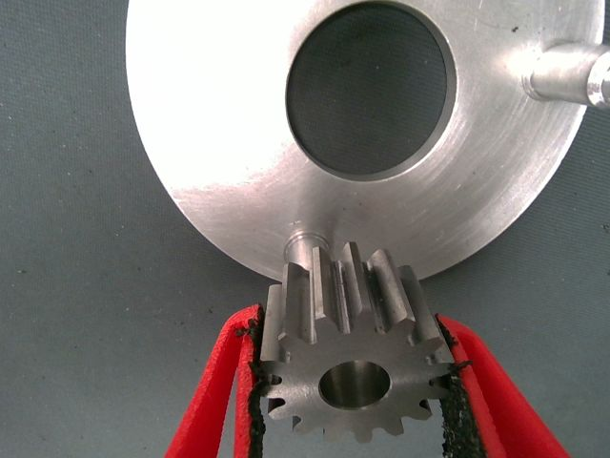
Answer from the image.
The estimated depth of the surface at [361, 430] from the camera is 0.085 m.
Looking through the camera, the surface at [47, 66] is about 0.101 m away.
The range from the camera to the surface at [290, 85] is 0.107 m.
